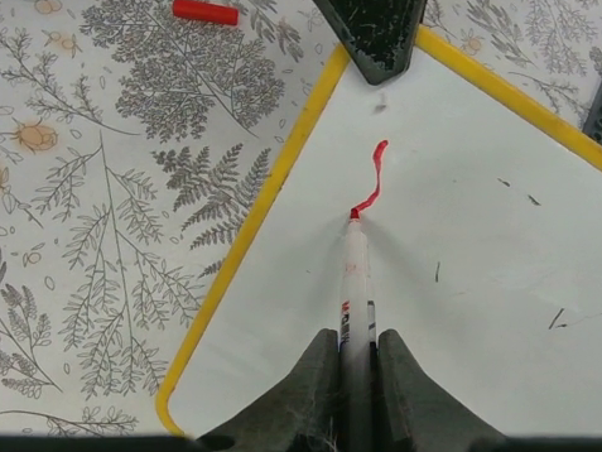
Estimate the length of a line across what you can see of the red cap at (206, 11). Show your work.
Real size ≈ 4.1 cm
Edges: (173, 6), (237, 17)
Apparent size = √((237 − 173)² + (17 − 6)²) = 65 px
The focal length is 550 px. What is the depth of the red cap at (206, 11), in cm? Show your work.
Distance = focal length × real size / apparent size = 550 × 4.1 / 65 = 34.7 cm
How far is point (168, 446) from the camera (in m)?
0.034
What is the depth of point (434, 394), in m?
0.097
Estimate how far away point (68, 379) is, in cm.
27.8
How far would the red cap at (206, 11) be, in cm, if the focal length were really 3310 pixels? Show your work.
Distance = focal length × real size / apparent size = 3310 × 4.1 / 65 = 208.8 cm
